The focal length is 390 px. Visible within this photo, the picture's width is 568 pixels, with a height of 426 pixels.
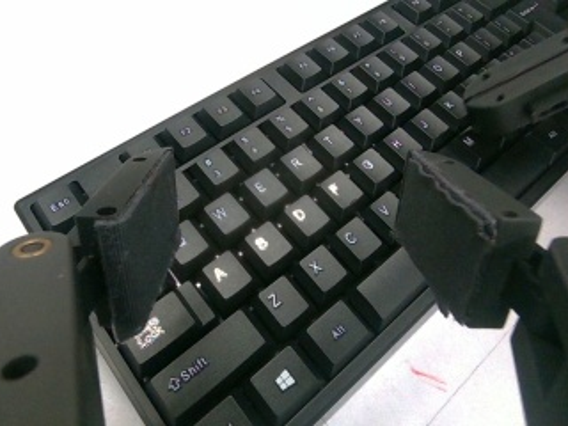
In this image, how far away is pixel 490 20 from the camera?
0.731 ft

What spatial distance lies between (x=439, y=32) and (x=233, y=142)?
132 millimetres

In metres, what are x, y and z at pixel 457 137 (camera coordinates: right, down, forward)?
(0.076, -0.033, 0.175)

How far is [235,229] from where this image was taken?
14.1 cm

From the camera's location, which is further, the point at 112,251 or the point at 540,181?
the point at 540,181

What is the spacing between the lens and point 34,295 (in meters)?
0.060

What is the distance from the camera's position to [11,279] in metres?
0.063

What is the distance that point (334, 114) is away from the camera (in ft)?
0.569

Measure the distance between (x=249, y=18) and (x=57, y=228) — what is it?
167mm

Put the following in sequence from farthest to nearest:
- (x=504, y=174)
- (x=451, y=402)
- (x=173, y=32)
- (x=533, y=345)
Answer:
(x=173, y=32)
(x=504, y=174)
(x=451, y=402)
(x=533, y=345)

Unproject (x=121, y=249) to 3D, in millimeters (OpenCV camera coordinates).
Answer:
(-32, 7, 74)

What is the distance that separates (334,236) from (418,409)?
0.221 ft

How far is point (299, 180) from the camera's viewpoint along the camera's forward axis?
6.06 inches

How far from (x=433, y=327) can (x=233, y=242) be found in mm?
85

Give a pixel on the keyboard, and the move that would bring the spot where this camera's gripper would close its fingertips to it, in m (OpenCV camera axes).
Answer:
[313,178], offset (0.013, -0.009, 0.049)

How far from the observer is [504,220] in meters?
0.074

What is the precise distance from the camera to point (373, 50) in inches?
7.90

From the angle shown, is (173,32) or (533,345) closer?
(533,345)
